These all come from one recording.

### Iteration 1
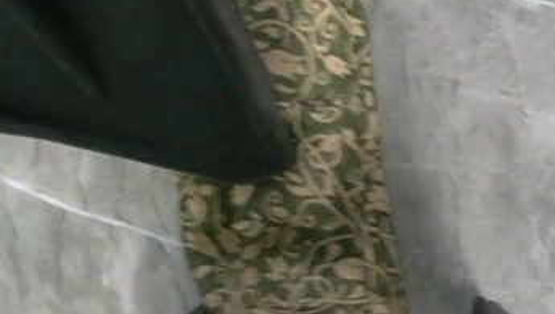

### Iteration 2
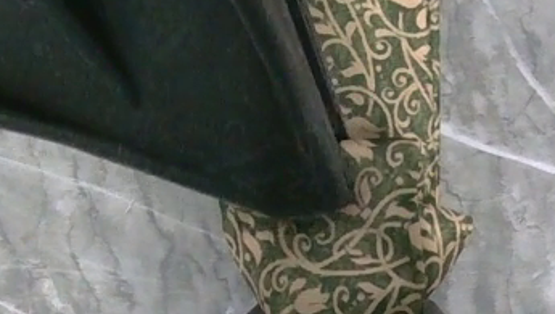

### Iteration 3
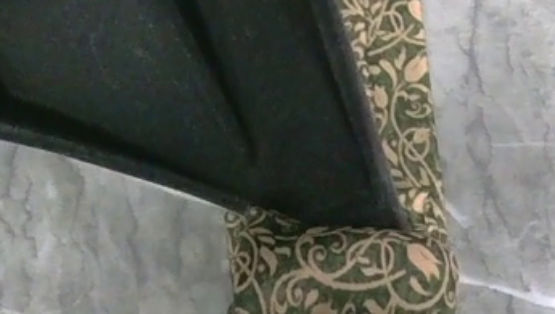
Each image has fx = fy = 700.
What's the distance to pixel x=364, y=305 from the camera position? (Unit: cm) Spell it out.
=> eleven centimetres
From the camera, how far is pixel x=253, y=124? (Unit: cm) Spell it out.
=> twelve centimetres
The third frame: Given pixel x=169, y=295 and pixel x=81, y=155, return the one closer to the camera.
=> pixel x=81, y=155
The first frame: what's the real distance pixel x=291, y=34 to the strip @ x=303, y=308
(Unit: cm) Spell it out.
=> six centimetres
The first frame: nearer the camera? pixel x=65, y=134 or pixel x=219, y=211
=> pixel x=65, y=134
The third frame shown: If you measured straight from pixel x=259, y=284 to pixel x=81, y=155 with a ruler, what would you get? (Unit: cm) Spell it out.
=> four centimetres
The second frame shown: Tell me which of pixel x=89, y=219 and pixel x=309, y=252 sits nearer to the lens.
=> pixel x=309, y=252
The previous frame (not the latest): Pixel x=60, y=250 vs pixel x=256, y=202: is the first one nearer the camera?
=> no
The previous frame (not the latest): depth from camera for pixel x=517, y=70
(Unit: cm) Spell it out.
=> fifteen centimetres
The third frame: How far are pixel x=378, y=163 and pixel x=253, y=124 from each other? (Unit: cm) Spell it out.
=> two centimetres
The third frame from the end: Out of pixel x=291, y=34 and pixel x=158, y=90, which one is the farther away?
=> pixel x=291, y=34
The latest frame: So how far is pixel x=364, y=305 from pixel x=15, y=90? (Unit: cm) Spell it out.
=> six centimetres
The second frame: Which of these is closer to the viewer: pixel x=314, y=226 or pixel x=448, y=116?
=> pixel x=314, y=226
